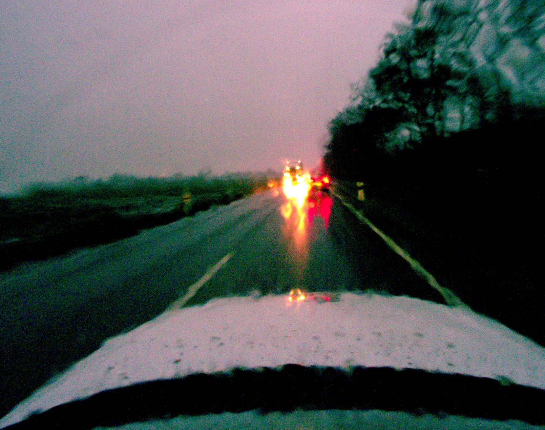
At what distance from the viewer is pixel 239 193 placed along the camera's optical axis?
2848cm

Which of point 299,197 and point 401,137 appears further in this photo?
point 401,137

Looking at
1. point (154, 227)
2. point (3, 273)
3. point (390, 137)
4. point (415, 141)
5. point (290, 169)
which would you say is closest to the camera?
point (3, 273)

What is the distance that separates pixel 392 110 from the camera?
20794mm

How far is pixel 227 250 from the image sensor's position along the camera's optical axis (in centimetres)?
672

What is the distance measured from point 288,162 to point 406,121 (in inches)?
1480

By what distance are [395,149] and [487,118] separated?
17.9 metres

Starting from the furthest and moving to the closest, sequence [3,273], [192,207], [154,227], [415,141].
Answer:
[415,141] → [192,207] → [154,227] → [3,273]

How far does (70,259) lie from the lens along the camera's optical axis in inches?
290

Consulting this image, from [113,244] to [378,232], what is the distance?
675 cm

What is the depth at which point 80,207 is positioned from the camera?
137 feet

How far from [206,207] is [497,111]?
14768mm

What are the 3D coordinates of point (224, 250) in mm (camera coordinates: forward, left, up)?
(6718, 917, -681)

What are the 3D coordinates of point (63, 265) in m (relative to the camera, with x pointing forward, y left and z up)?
(7.06, 4.08, -0.92)

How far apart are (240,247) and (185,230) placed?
916 cm

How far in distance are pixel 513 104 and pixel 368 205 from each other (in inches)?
316

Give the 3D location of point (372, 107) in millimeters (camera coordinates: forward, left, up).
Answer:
(21418, -7176, 7581)

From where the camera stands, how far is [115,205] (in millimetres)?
40786

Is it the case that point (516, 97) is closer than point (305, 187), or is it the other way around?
point (516, 97)

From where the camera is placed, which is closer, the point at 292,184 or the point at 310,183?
the point at 310,183

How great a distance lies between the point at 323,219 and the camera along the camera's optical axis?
22.7 metres

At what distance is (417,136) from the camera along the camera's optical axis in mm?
25781

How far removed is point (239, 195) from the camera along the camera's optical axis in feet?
92.0
